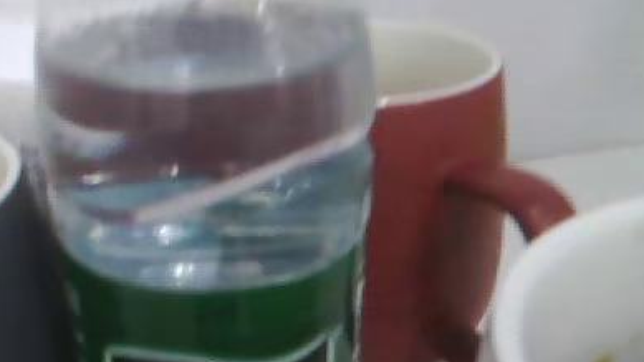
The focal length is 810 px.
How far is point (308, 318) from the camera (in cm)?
13.9
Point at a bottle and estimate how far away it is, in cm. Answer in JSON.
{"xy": [207, 71], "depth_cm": 12.1}
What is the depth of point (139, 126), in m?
0.122
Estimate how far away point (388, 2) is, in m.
0.318
